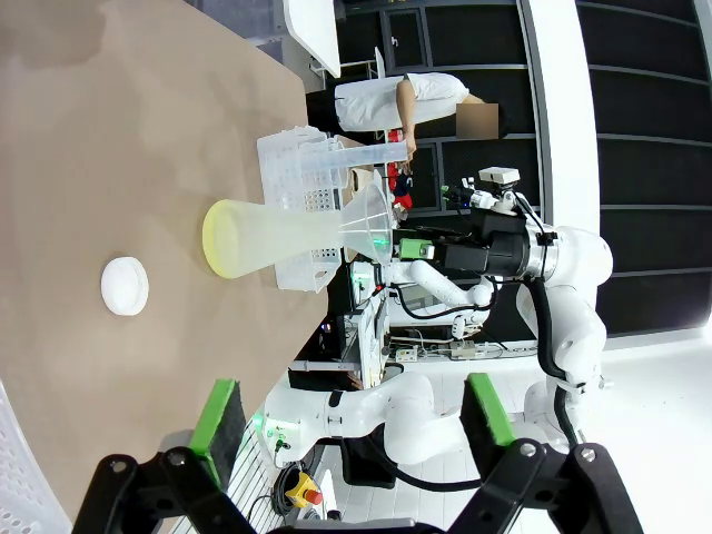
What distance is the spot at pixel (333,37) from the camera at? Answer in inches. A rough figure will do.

49 in.

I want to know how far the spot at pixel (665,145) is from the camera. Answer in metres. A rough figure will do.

3.63 m.

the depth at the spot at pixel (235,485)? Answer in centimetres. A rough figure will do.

73 cm.

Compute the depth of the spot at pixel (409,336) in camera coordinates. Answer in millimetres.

5241 mm.

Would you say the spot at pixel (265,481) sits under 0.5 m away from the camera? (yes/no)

No.

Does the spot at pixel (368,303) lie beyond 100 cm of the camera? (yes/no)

Yes.

